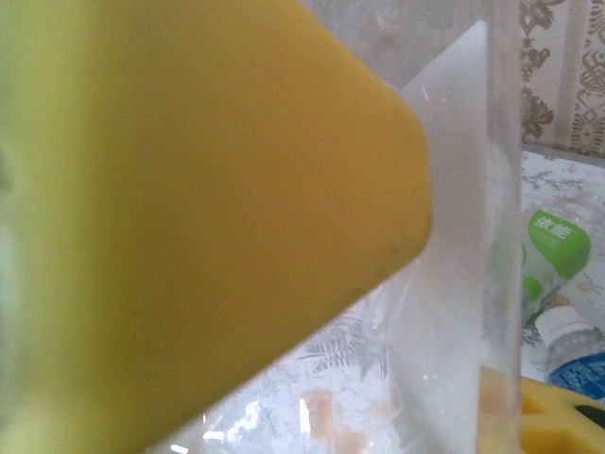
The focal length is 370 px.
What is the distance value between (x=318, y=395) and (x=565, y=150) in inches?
16.08

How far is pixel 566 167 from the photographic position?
0.404 m

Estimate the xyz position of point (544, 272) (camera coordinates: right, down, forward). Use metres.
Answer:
(0.185, 0.036, 0.282)

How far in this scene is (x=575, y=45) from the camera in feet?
1.207

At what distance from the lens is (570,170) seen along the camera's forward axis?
400 mm

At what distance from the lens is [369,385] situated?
32.4cm

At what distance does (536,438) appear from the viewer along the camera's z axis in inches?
2.28

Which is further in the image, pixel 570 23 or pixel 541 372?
pixel 570 23

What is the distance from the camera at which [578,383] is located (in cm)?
22.2

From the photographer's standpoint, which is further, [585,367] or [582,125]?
[582,125]

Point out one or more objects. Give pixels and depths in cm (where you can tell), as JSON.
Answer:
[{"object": "clear bottle", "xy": [541, 270]}, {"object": "green-labelled bottle", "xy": [553, 246], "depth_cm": 28.8}]

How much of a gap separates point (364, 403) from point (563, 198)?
0.953 feet

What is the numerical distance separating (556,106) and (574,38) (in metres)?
0.078

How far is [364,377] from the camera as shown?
331 mm

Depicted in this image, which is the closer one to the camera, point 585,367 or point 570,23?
point 585,367

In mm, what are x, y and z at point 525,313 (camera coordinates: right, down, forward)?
(175, 69, 291)

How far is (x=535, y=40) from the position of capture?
390mm
